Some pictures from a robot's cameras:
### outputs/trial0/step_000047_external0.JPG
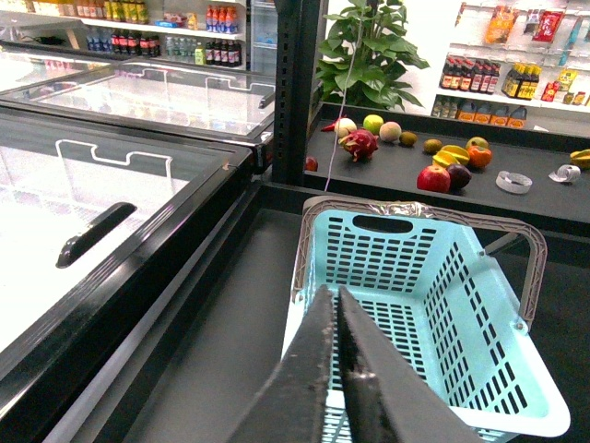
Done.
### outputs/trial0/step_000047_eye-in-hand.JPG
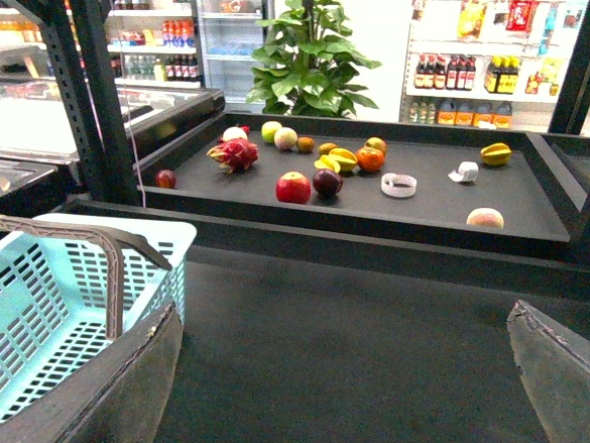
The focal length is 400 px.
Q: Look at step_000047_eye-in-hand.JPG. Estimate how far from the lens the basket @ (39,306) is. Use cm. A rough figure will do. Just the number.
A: 65
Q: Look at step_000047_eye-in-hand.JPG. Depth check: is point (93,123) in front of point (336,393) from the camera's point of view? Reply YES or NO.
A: NO
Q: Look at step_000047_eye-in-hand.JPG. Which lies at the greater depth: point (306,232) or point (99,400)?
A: point (306,232)
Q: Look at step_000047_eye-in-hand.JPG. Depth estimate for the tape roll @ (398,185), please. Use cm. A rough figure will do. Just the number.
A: 111
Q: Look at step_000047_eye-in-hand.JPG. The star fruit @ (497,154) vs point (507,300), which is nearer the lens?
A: point (507,300)
